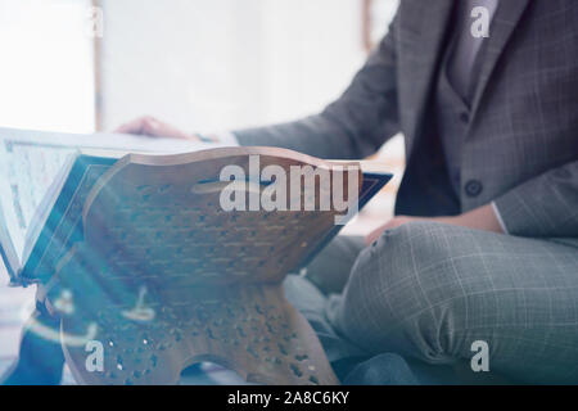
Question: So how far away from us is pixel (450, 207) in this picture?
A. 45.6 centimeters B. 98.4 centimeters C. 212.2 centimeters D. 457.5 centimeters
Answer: B

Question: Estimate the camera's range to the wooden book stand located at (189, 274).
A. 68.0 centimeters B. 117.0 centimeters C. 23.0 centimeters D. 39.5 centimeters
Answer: A

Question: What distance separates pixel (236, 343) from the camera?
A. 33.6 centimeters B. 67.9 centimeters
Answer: B

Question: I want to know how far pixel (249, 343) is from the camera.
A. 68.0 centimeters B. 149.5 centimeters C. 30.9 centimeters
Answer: A

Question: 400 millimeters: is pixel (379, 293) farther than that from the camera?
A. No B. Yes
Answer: B

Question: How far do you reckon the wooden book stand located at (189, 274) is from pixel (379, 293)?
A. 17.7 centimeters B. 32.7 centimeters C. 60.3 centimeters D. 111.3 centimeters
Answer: A

